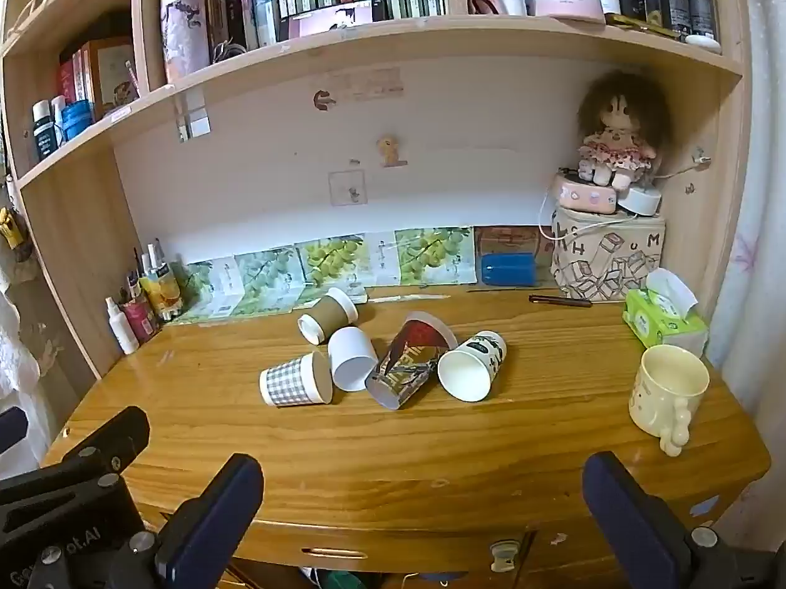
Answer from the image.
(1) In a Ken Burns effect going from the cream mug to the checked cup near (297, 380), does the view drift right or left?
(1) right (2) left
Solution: (2)
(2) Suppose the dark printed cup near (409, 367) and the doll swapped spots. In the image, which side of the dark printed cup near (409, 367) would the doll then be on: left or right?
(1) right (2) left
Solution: (2)
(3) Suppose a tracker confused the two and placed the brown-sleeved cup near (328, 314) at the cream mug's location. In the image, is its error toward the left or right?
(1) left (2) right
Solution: (2)
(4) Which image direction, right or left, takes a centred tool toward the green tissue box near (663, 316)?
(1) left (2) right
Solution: (2)
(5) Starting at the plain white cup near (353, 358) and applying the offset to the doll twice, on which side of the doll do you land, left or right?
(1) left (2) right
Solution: (2)
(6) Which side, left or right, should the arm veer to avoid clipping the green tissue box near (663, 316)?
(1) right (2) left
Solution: (2)
